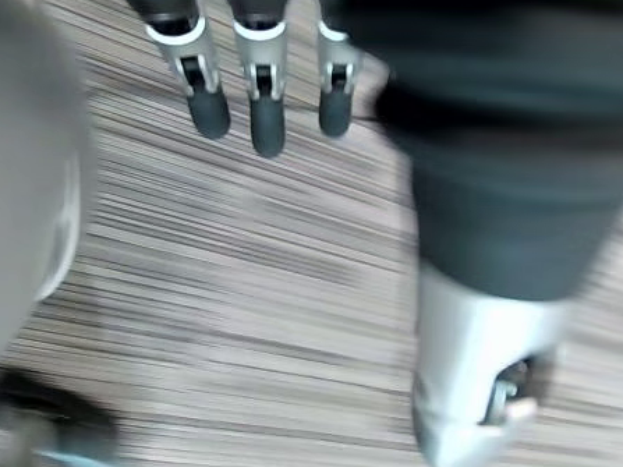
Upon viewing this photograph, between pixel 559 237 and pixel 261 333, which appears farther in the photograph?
pixel 261 333

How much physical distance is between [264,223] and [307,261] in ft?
0.256

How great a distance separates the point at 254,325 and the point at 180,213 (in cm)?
16.9

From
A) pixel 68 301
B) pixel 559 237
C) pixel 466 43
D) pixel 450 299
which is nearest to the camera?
pixel 466 43

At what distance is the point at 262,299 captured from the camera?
0.549 m

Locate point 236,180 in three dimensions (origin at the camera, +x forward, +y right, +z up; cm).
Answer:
(53.8, -9.6, 6.8)

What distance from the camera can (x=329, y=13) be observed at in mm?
69

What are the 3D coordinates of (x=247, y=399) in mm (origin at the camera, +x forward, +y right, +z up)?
(544, -81, -209)

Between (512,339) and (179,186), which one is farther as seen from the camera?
(179,186)

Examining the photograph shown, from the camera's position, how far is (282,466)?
0.559 metres

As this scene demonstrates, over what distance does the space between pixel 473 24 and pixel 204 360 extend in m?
0.516

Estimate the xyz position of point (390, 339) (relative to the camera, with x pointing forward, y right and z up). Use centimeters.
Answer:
(61.1, 11.4, -15.1)

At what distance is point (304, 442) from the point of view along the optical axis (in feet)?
1.867

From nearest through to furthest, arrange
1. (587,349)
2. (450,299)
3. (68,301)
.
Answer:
(450,299) < (68,301) < (587,349)

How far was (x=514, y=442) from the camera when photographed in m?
0.680

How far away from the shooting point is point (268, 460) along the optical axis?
0.553 meters

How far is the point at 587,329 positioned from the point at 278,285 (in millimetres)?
561

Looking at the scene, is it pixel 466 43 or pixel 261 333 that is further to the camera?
pixel 261 333

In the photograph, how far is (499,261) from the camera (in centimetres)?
12.1

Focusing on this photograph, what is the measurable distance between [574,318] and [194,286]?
24.93 inches

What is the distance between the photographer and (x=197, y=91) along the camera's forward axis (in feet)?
0.568

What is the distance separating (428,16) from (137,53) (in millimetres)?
514

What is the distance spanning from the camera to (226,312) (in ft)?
1.752
